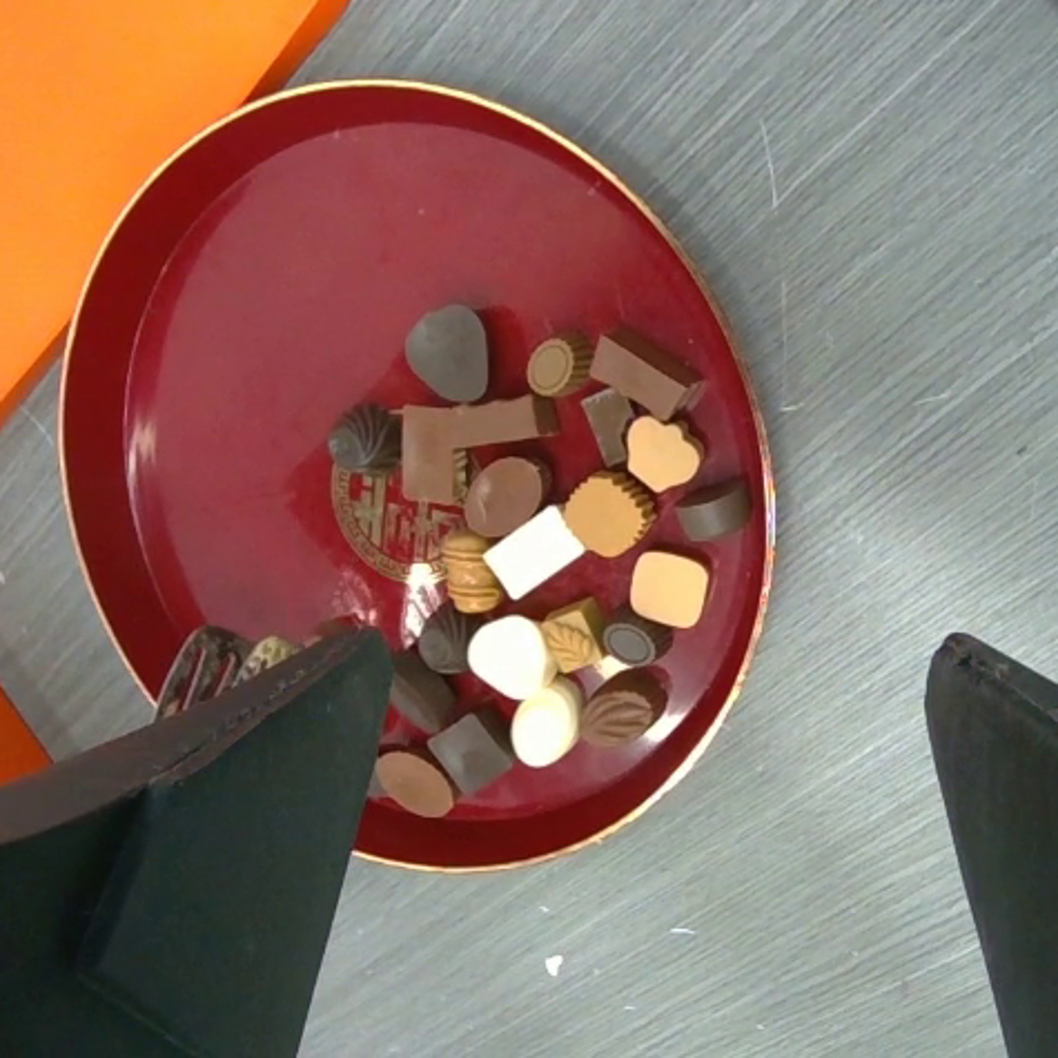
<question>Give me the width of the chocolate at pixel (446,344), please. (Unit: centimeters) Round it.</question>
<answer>roughly 3 centimeters</answer>
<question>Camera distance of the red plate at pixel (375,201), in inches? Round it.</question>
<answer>roughly 14 inches</answer>
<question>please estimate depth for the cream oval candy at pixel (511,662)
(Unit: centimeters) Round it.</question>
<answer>roughly 37 centimeters</answer>
